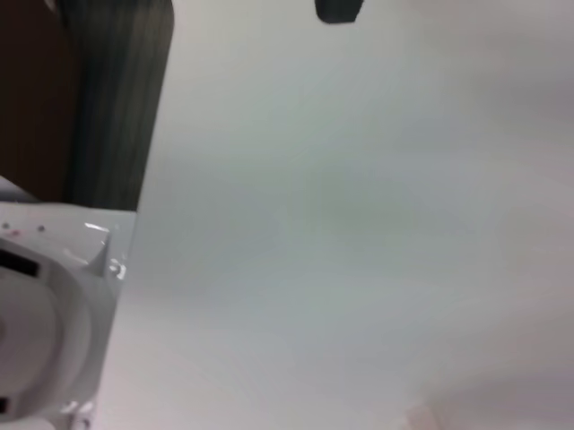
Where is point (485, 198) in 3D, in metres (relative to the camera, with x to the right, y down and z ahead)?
(0.086, -0.009, 0.245)

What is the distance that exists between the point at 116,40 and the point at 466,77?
112.6cm

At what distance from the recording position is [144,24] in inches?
48.27

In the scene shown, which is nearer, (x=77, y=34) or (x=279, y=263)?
(x=279, y=263)

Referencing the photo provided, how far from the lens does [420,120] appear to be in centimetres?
26.0

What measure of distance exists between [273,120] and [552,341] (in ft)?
0.521

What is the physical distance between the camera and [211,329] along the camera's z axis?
0.795 feet

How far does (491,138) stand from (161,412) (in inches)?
7.52

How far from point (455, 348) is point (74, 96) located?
3.736 feet

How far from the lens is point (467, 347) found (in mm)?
227

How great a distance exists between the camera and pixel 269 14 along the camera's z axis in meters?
0.288

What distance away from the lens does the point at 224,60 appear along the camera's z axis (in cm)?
28.4

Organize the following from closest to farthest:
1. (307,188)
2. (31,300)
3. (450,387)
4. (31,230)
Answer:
(450,387) < (307,188) < (31,300) < (31,230)

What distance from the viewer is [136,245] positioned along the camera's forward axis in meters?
0.259

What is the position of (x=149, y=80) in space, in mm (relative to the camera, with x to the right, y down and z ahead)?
(-311, -298, 1185)

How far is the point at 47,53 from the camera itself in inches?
43.14

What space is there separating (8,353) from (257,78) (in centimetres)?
50.5

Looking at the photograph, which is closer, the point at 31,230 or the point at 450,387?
the point at 450,387

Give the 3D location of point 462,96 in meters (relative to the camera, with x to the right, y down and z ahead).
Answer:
(0.081, -0.058, 0.260)

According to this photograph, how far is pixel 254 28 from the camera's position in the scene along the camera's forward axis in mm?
287

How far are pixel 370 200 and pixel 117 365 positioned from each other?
0.136 m

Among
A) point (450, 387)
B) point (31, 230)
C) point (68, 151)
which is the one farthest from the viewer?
point (68, 151)

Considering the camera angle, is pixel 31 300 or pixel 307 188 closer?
pixel 307 188
